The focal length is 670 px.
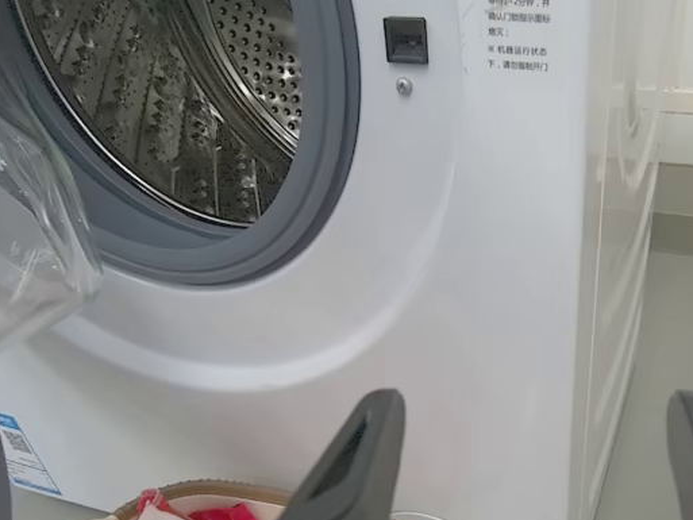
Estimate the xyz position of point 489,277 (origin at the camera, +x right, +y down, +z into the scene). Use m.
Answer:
(0.080, 0.009, 0.377)

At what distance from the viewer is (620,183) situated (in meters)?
0.439

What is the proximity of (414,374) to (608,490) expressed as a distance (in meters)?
0.358

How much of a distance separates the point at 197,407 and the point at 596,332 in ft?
1.054

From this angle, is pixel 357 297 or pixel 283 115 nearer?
pixel 357 297

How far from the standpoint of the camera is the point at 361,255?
44.1 cm

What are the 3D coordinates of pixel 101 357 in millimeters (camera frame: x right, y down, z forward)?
(-194, 82, 589)

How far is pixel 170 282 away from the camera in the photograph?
21.41 inches

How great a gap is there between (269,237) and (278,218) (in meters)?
0.019

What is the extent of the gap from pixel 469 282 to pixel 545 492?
170 millimetres

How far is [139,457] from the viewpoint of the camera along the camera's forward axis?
2.102 feet

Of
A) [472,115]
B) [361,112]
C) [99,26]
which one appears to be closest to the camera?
[472,115]

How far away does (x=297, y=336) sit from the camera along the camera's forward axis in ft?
1.636

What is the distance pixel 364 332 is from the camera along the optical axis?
45.6 cm

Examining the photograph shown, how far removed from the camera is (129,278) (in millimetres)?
559

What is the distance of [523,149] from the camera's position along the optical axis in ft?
1.101

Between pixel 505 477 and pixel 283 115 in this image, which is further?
pixel 283 115
